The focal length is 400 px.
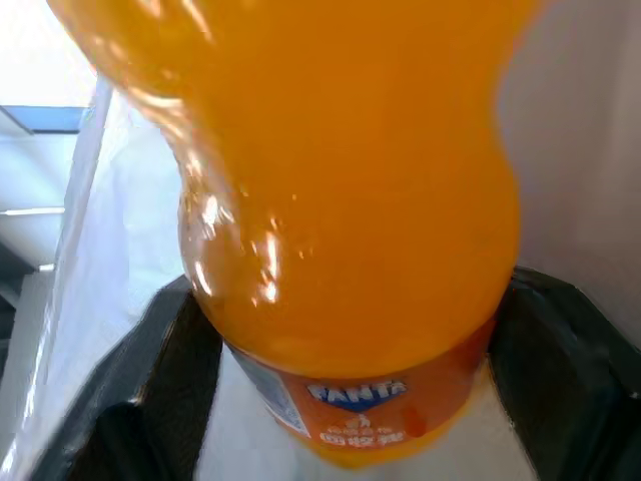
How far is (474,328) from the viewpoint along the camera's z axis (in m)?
0.071

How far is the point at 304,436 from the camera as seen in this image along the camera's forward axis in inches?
3.37

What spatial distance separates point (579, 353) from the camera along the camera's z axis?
61mm

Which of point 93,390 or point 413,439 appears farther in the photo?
point 413,439

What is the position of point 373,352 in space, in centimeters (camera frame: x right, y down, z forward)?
(1.0, 1.8, 6.5)

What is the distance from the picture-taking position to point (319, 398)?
0.071 metres

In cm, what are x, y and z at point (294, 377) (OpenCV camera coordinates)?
(-0.3, 2.4, 6.8)

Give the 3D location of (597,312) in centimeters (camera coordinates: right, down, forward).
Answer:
(4.8, 1.2, 6.6)

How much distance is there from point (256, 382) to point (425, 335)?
35mm

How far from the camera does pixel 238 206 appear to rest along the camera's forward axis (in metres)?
0.061

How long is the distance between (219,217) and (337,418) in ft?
0.144

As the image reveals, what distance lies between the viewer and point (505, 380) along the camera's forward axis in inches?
3.02

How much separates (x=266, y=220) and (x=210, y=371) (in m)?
0.037

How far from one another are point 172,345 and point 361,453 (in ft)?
0.157

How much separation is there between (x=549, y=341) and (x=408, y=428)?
0.033m

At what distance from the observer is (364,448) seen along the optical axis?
8.3 cm

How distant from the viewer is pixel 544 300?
0.225 ft

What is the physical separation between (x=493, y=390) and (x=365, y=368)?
4.2 centimetres

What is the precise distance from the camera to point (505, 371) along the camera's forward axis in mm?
76
